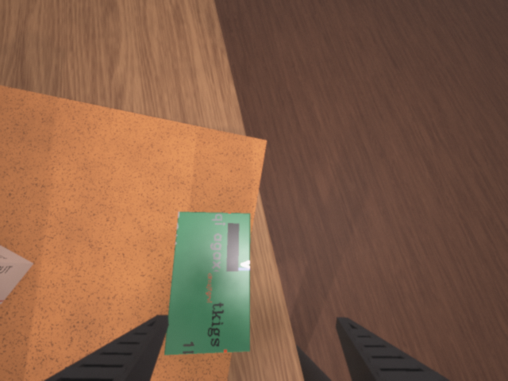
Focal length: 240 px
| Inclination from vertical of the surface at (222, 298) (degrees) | 90 |
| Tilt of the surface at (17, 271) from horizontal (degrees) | 90 |
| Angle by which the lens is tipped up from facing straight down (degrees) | 20 |
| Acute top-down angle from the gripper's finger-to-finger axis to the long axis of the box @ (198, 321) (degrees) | 89 |
